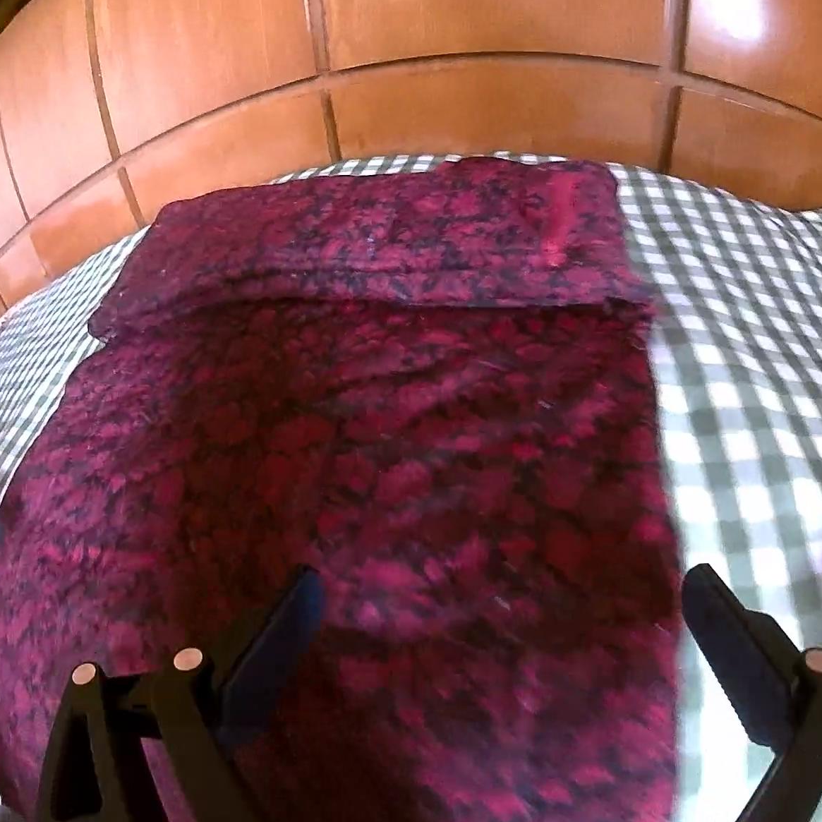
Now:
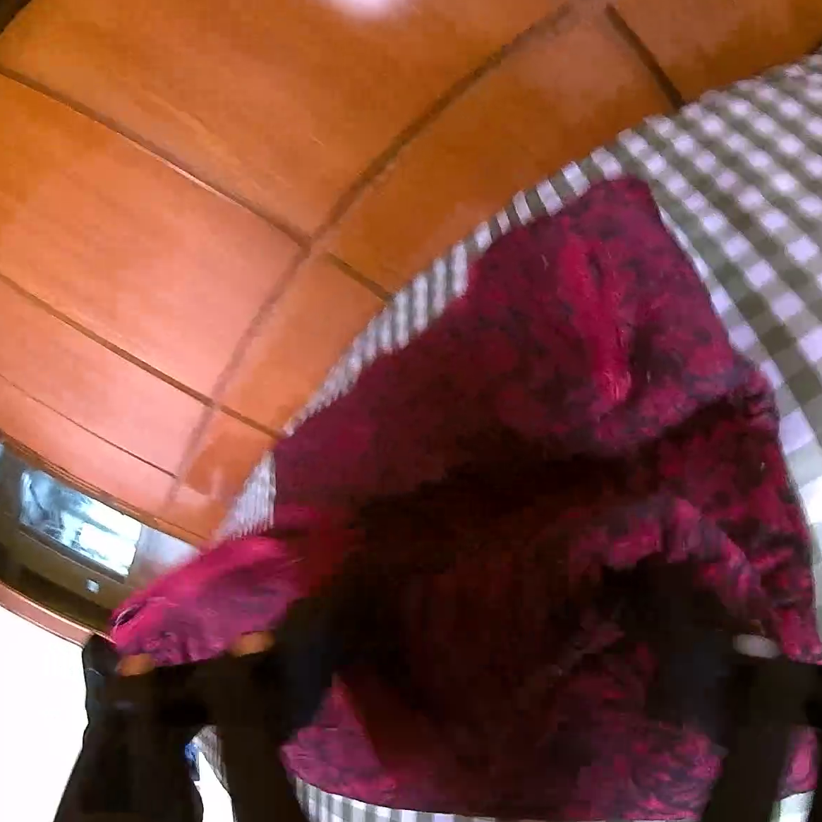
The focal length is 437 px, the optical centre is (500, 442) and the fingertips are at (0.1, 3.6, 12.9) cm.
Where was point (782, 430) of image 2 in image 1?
[651, 350]
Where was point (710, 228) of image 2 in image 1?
[641, 241]
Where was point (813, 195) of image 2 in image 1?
[726, 266]
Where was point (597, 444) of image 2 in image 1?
[521, 279]
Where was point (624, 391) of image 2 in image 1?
[558, 262]
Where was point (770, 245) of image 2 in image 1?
[680, 269]
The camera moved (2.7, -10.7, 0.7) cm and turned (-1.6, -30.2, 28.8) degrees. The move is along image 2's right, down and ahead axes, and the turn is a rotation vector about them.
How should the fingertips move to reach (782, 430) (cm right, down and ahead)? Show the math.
In image 1: (651, 350)
Lens distortion: significant, but it mostly cancels in the depth
Corrected for the turn = (651, 350) rotated by (1.6, 30.2, -28.8) degrees = (886, 142)
Parallax in y = 142 - 430 = -288 px
Pixels from centre = 142 - 442 = -300 px
Depth = (focal length * move down - pixels from centre * move ahead) / parallax = (437 * (-10.7) - (-300) * 0.7) / (-288) = (-4675.9 - (-210)) / (-288) = -4465.9 / (-288) = 15.5 cm
Right of the camera ~ 11.8 cm
Down from the camera ~ -0.5 cm
Offset = (right, down, depth) - fingertips = (11.8, -0.5, 15.5) - (0.1, 3.6, 12.9) = (11.7, -4.1, 2.6) cm
Would the fingertips close on that exact spot? no
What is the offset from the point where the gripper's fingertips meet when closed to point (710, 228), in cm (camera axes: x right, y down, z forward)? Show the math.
In image 1: (641, 241)
Lens distortion: significant, but it mostly cancels in the depth
Corrected for the turn = (641, 241) rotated by (1.6, 30.2, -28.8) degrees = (790, 36)
Parallax in y = 36 - 228 = -192 px
Pixels from centre = 36 - 442 = -406 px
Depth = (focal length * move down - pixels from centre * move ahead) / parallax = (437 * (-10.7) - (-406) * 0.7) / (-192) = (-4675.9 - (-284.2)) / (-192) = -4391.7 / (-192) = 22.9 cm
Right of the camera ~ 13.3 cm
Down from the camera ~ -13.6 cm
Offset = (right, down, depth) - fingertips = (13.3, -13.6, 22.9) - (0.1, 3.6, 12.9) = (13.2, -17.2, 10.0) cm
Would the fingertips close on that exact spot? no
